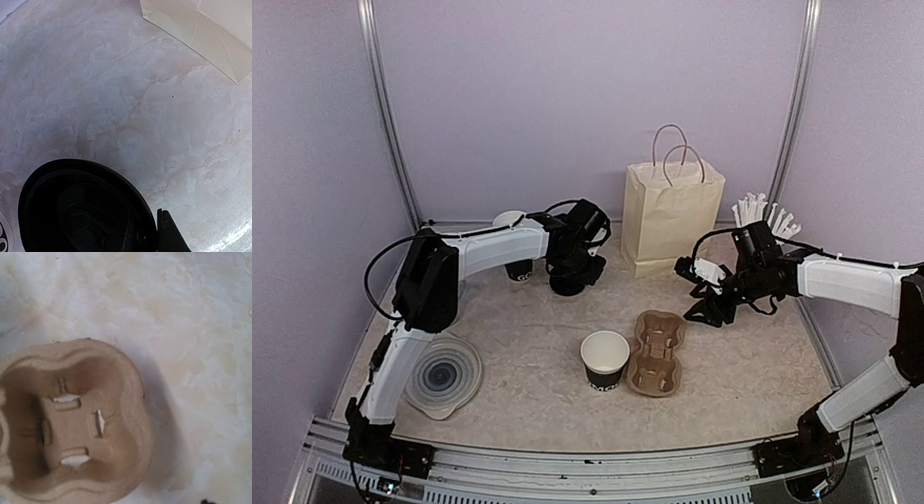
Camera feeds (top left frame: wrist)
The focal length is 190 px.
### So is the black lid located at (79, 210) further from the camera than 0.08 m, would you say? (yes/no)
yes

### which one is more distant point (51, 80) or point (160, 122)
point (51, 80)

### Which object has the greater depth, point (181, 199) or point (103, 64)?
point (103, 64)

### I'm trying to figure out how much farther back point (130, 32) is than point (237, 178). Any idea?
0.032 m

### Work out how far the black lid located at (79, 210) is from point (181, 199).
0.079 m

